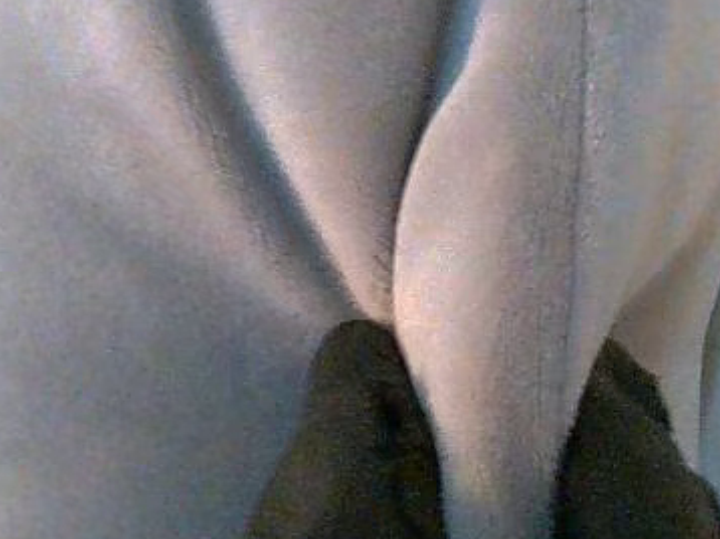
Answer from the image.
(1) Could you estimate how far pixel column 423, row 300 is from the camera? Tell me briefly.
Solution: In camera coordinates, pixel column 423, row 300 has a depth of 7.3 centimeters.
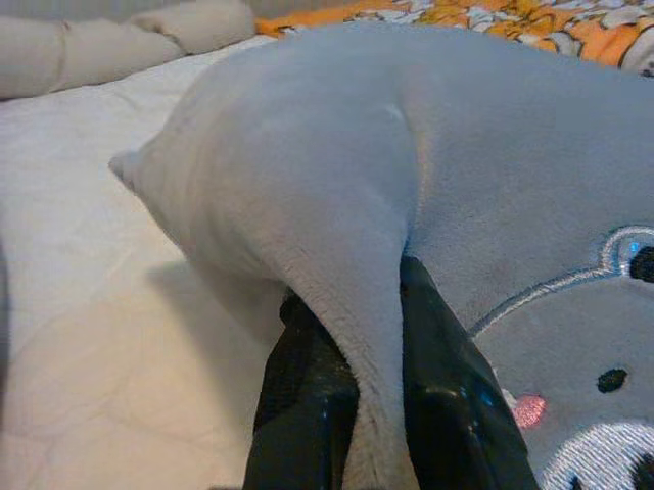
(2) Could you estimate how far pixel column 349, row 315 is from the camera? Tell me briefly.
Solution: In camera coordinates, pixel column 349, row 315 has a depth of 6.3 centimeters.
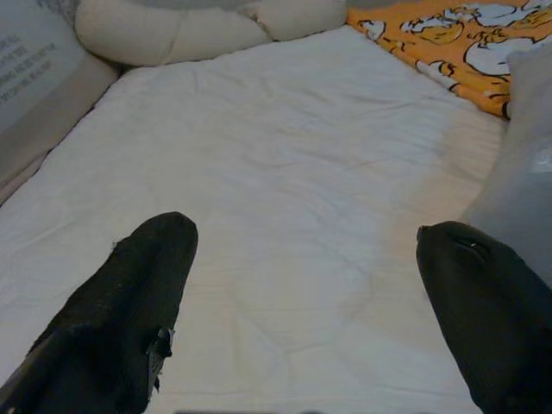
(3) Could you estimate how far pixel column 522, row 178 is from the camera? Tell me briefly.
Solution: In camera coordinates, pixel column 522, row 178 has a depth of 24.1 centimeters.
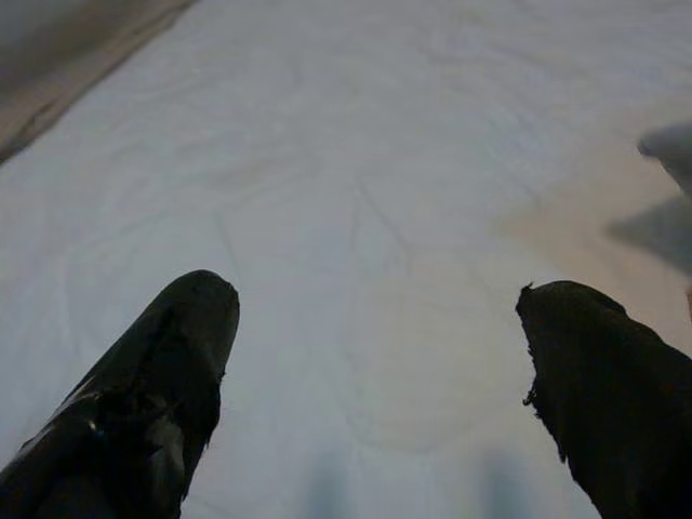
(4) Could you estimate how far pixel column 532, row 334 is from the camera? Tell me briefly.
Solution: In camera coordinates, pixel column 532, row 334 has a depth of 9.9 centimeters.
